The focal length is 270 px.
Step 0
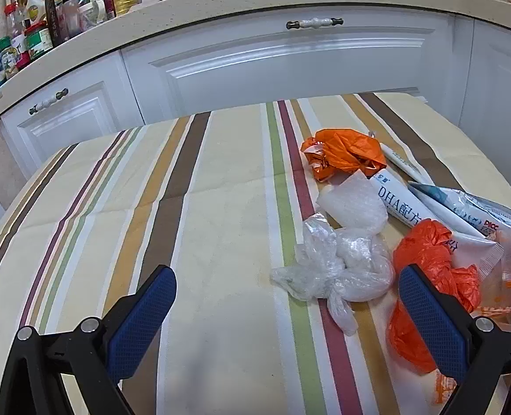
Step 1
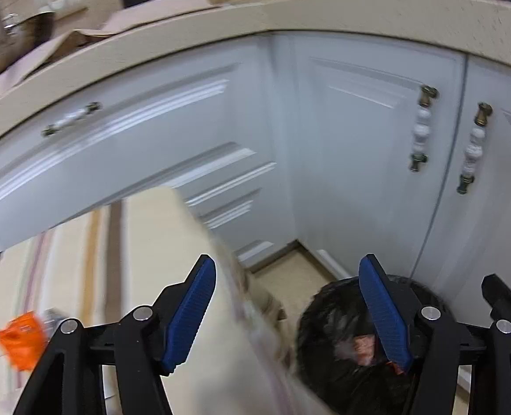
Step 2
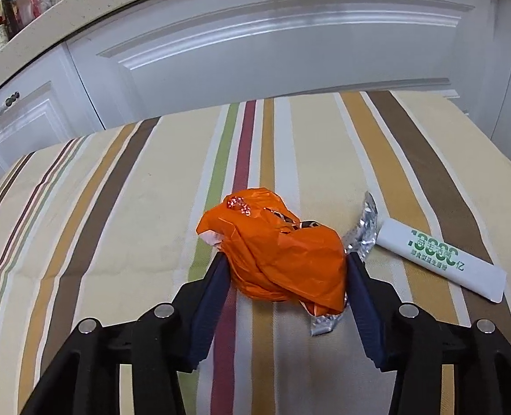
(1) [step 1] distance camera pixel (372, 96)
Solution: About 34.7 centimeters
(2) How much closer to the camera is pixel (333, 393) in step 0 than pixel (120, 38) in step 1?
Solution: 21.0 centimeters
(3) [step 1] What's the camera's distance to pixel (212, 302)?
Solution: About 21.5 centimeters
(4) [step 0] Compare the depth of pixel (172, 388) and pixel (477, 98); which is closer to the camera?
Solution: Pixel (172, 388)
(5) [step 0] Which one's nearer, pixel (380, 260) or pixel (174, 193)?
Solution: Pixel (380, 260)
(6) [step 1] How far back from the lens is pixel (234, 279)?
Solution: About 28.7 centimeters
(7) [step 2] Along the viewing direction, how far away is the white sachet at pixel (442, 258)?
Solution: About 12.3 centimeters
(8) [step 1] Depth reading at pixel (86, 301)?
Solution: About 22.7 centimeters
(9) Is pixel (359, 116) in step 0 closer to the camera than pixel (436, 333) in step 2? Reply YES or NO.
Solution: NO
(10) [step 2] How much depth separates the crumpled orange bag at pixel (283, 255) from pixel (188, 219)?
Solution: About 9.6 centimeters
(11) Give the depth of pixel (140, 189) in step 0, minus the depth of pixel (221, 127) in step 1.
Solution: -23.6 centimeters
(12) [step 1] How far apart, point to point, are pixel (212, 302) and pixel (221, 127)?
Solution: About 41.6 centimeters
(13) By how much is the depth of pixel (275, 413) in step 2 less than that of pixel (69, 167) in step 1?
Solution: 31.8 centimeters
